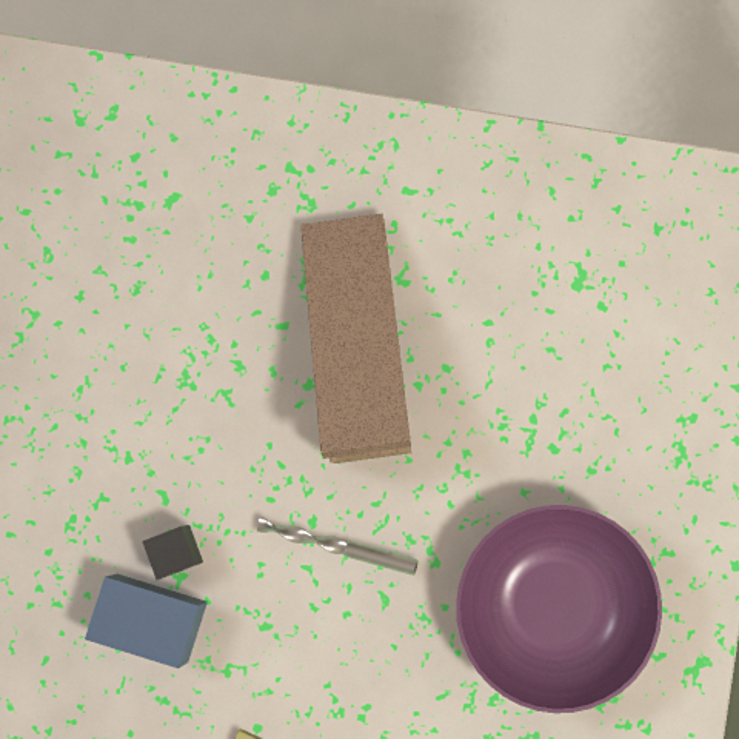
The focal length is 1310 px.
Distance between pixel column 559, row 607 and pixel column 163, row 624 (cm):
28
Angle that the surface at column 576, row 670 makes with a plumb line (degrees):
50
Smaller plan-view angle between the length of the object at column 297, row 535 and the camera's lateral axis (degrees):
16
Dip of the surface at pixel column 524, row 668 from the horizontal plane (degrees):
42
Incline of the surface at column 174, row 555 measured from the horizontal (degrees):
0
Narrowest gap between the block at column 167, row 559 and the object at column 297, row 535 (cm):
4
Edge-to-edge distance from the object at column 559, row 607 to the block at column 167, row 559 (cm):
18
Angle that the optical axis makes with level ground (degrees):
84
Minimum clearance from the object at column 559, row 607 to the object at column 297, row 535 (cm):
4
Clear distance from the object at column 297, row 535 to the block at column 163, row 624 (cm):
6
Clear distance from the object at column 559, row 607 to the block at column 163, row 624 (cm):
18
